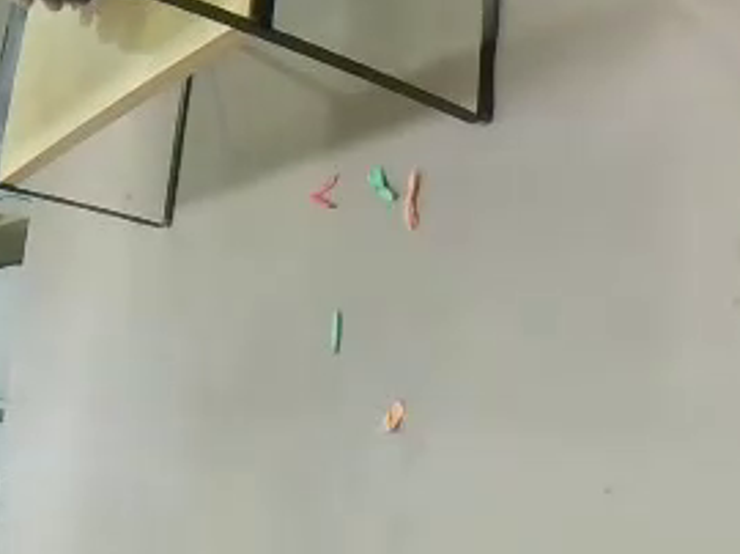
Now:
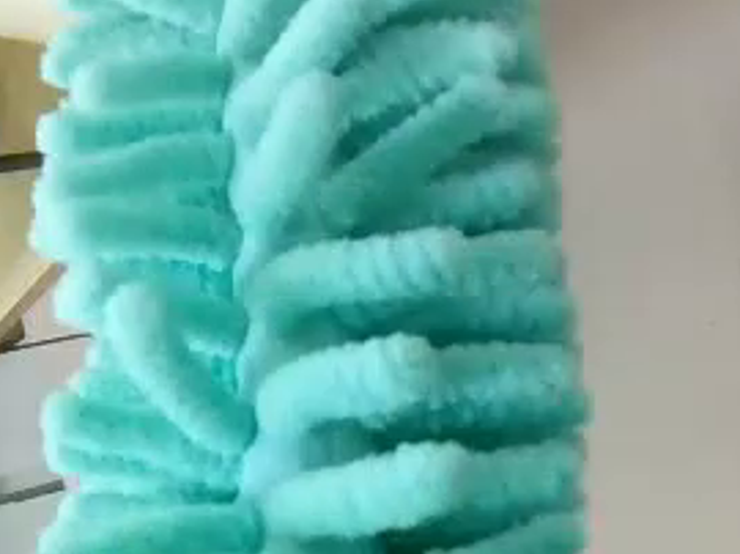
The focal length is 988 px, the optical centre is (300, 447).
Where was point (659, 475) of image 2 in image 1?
[502, 396]
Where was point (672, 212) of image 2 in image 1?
[572, 203]
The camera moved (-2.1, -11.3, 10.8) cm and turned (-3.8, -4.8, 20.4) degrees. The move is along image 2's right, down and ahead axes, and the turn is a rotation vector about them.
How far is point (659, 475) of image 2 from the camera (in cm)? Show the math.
In image 1: (502, 396)
Lens distortion: too large to triangulate
Depth by eye ≈ 38.5 cm
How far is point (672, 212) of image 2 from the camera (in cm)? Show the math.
In image 1: (572, 203)
Lens distortion: too large to triangulate
Depth by eye ≈ 34.9 cm
